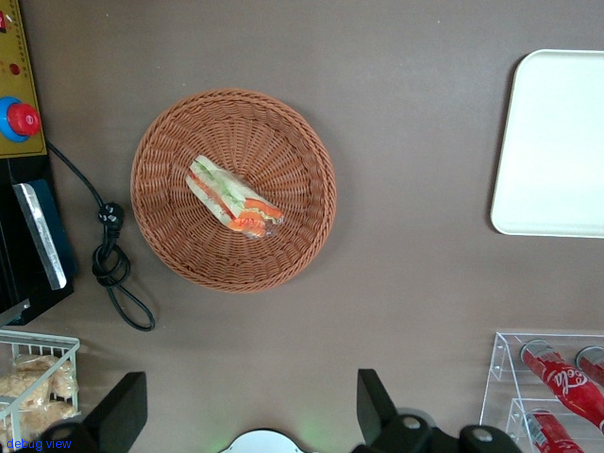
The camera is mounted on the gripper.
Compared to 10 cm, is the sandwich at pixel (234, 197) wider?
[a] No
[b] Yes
a
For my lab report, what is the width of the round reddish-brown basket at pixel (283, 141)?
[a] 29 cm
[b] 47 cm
a
